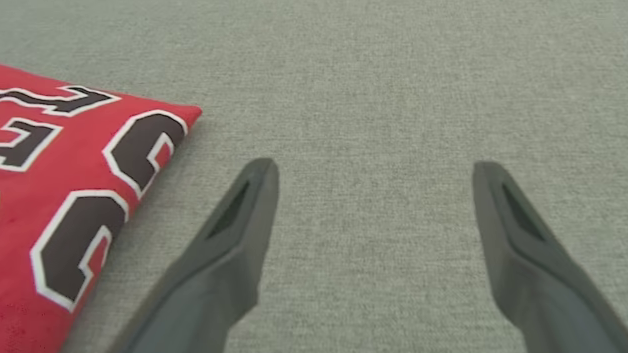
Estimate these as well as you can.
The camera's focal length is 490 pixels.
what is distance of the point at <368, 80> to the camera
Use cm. 25.1 centimetres
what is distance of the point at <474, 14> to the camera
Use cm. 29.1 centimetres
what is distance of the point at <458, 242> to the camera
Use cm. 17.9 centimetres
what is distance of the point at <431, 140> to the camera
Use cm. 21.5 centimetres
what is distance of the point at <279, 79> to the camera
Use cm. 25.9 centimetres
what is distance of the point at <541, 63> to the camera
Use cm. 24.7 centimetres
